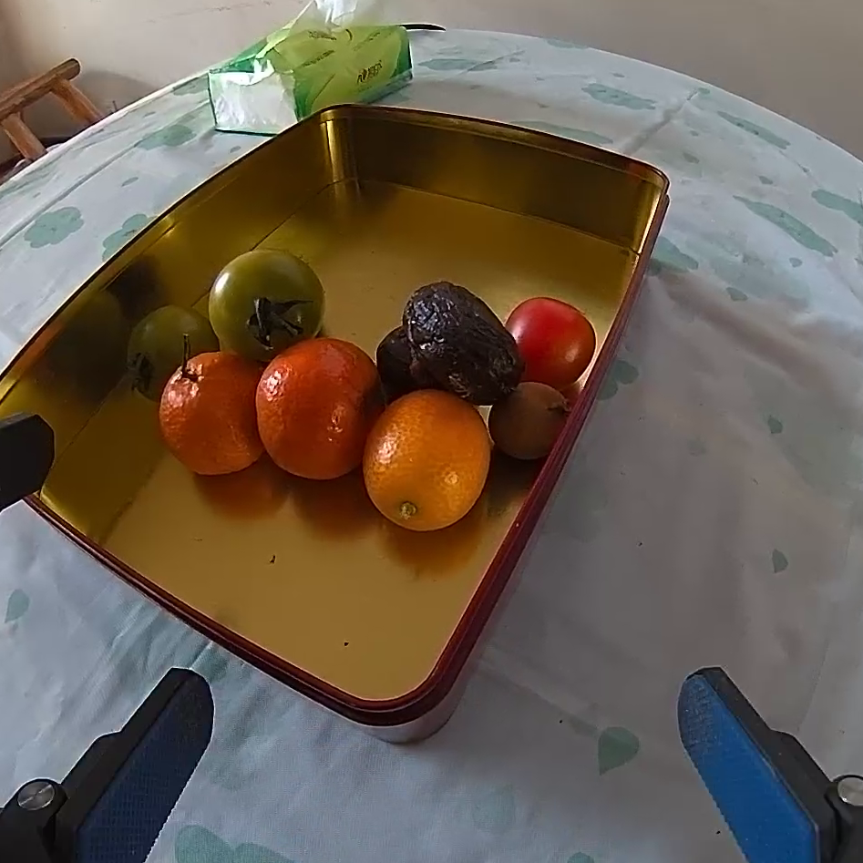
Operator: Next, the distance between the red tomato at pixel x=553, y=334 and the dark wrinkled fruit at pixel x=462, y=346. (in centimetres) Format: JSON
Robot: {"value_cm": 4.5}
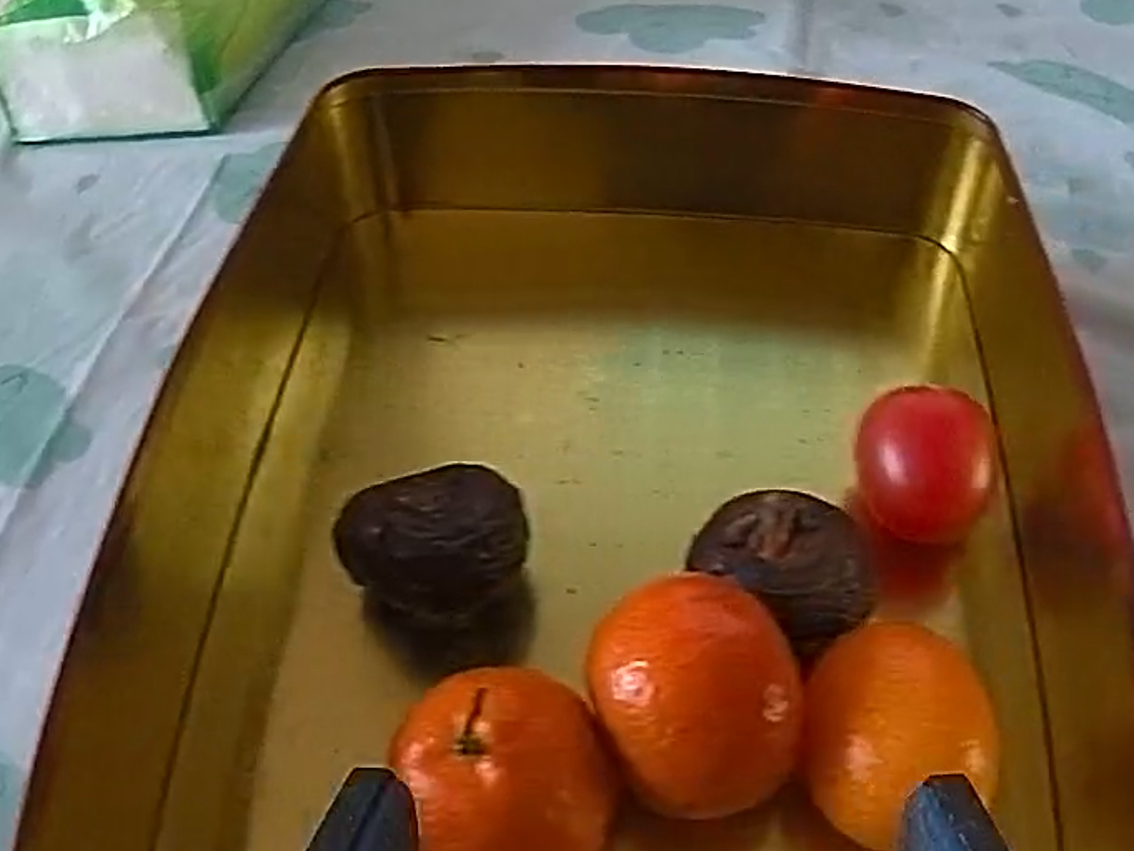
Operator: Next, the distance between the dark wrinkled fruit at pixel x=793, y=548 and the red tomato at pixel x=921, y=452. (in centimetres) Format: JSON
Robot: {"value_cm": 3.6}
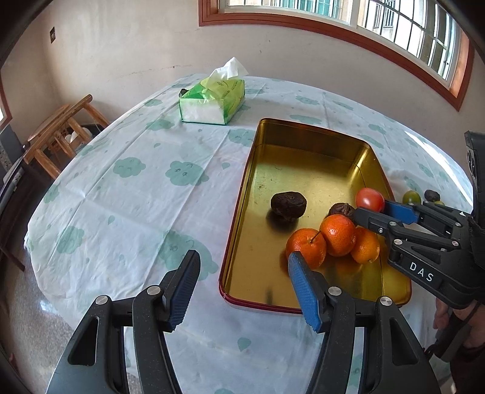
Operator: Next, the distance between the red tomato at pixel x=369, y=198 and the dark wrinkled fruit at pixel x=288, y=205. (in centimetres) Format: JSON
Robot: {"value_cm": 8.4}
